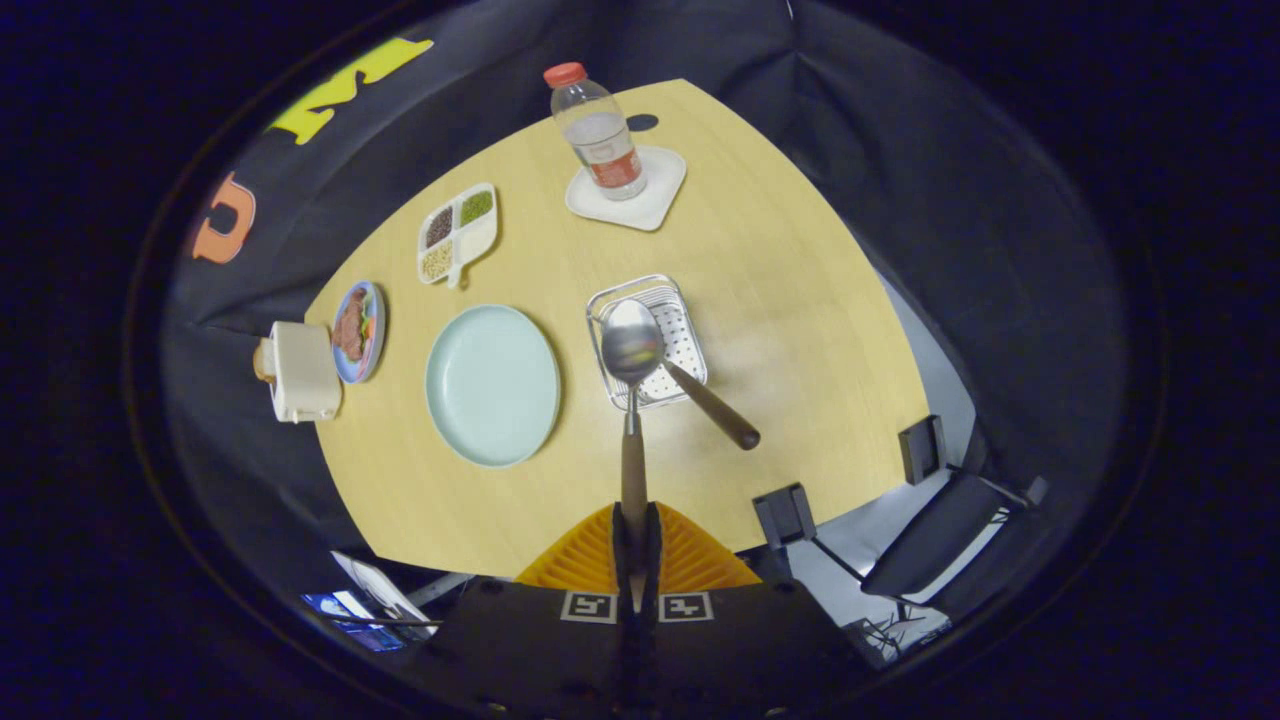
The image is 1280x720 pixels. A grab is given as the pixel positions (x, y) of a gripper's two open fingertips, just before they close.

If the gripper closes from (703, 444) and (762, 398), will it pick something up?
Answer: Yes

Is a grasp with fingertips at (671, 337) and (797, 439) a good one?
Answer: No

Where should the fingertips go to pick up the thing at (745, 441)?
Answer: [[653, 354], [778, 456]]

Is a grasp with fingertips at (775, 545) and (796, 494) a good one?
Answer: No

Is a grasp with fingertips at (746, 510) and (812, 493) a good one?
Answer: Yes

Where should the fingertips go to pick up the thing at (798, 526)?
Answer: [[751, 527], [817, 505]]

